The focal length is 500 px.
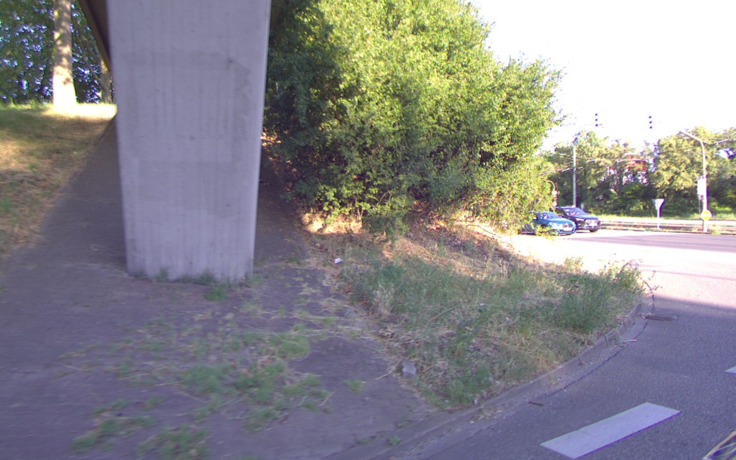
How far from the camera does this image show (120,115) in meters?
4.50

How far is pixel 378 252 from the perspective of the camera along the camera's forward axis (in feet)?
26.7

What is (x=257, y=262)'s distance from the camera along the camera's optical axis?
657cm

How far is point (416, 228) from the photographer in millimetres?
10653

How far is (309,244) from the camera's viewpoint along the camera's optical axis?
8.05 metres

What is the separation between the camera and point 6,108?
38.4ft

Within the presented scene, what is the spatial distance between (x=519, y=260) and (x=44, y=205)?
8.63 metres

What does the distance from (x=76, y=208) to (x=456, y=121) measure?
21.2 ft

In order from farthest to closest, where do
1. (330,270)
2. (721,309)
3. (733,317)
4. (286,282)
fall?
(721,309) → (733,317) → (330,270) → (286,282)

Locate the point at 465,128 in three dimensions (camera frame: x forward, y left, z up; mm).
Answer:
(9230, -1743, 1779)

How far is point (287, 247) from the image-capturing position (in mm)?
7517

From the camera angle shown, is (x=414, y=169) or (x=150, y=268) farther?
(x=414, y=169)

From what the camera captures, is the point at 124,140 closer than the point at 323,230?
Yes

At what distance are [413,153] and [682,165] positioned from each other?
70.4m

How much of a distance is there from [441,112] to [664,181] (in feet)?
230

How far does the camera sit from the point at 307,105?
25.0 ft

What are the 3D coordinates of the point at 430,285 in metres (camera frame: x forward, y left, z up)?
(6.73, -0.80, -0.69)

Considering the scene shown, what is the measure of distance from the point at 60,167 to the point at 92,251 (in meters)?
3.28

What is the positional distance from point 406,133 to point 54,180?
18.8 feet

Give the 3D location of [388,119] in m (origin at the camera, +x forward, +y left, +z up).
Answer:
(8.06, -0.32, 1.71)

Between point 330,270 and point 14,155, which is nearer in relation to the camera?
point 330,270

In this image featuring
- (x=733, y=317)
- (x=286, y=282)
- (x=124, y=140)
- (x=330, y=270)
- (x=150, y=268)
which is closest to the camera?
(x=124, y=140)

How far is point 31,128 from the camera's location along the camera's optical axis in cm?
972
